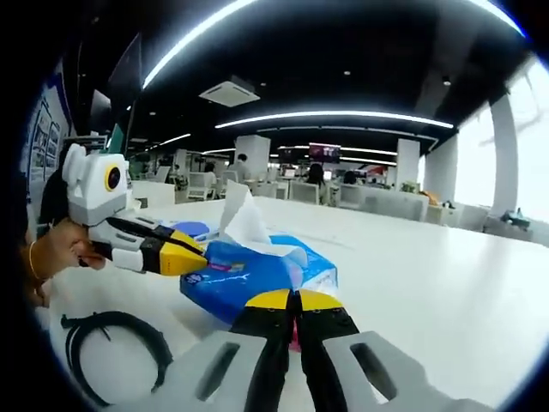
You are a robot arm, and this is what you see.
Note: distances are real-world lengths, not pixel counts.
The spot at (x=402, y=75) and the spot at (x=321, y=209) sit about 289.9 centimeters from each other.
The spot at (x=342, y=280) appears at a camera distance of 27.3 centimeters.
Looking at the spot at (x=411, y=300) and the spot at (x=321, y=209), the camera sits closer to the spot at (x=411, y=300).
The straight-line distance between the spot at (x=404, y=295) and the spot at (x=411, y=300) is 1.7 centimeters.
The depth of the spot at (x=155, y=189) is 168.9 centimeters.
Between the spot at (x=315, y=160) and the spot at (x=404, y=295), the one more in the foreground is the spot at (x=404, y=295).
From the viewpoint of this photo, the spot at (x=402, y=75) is 193.0 centimeters away.
